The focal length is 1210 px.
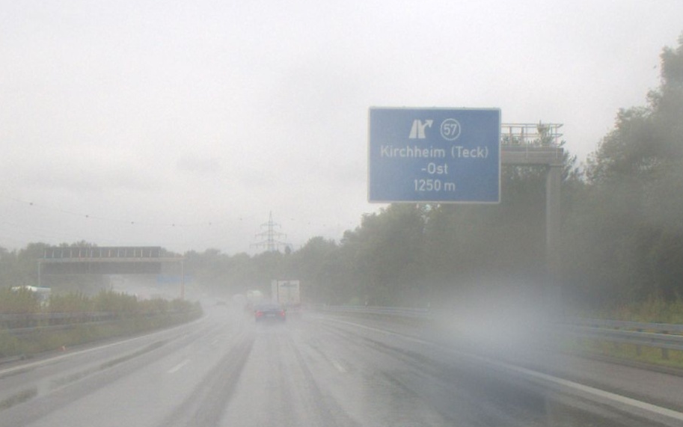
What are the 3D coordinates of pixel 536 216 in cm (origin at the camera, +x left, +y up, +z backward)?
(-800, -13, -4999)

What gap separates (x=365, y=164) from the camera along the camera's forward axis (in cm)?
5004

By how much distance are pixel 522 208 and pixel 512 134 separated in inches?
115

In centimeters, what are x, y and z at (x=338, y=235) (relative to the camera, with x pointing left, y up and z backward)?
(12, -89, -5022)

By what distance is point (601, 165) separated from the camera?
49506 mm

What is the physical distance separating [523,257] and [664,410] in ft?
108

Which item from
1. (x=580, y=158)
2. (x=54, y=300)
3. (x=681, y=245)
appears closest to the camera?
(x=54, y=300)

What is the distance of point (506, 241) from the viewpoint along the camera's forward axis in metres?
50.2

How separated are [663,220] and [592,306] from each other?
1281 centimetres

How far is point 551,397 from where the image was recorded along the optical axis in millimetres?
49262

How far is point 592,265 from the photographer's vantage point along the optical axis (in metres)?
49.9

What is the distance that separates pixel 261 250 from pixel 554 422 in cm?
1387

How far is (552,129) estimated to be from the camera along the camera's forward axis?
49.8 meters

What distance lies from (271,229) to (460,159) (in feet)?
27.0

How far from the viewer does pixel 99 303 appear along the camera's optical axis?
57570 mm

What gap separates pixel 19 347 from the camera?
1308 inches

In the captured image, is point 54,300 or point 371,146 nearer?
point 54,300

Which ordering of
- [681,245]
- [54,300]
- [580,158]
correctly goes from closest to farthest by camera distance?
1. [54,300]
2. [580,158]
3. [681,245]

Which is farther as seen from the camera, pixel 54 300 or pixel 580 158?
pixel 580 158

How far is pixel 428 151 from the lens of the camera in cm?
5021

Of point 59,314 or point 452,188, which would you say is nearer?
point 59,314

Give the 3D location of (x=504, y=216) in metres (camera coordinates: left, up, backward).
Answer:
(-6.73, -0.13, -50.19)

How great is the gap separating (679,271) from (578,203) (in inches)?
558
